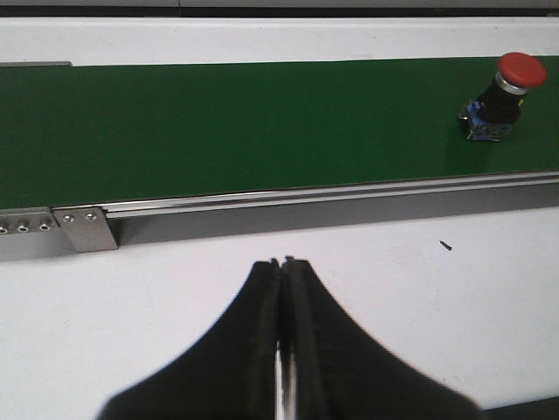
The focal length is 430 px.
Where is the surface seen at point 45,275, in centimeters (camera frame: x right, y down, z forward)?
(-19.2, 6.9, 35.3)

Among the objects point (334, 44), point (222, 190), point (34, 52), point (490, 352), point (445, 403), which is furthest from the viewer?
point (334, 44)

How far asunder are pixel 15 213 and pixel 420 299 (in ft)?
1.075

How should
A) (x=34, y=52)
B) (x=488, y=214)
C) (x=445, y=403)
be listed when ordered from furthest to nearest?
(x=34, y=52)
(x=488, y=214)
(x=445, y=403)

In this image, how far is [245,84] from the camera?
1.318ft

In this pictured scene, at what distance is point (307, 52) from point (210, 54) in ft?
0.400

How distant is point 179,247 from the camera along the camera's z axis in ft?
1.245

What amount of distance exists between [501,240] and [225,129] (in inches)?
11.27

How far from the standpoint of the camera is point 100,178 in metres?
0.330

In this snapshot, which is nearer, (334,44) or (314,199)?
(314,199)

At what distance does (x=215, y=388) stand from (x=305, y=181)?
0.291 metres

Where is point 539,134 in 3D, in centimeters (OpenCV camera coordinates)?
(24.3, -5.3, 40.6)

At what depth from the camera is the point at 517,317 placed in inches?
14.87

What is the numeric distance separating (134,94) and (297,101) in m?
0.146

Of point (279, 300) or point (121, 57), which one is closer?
point (279, 300)

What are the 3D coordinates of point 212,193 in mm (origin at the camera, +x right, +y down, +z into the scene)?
(-53, 3, 332)

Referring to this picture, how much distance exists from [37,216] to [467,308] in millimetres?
355

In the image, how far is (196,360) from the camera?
0.069 m

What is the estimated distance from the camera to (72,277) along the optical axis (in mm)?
354

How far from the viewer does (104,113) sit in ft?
1.198

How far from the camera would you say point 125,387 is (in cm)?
31.3

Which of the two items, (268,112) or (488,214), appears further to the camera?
(488,214)

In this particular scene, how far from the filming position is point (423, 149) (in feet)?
1.248
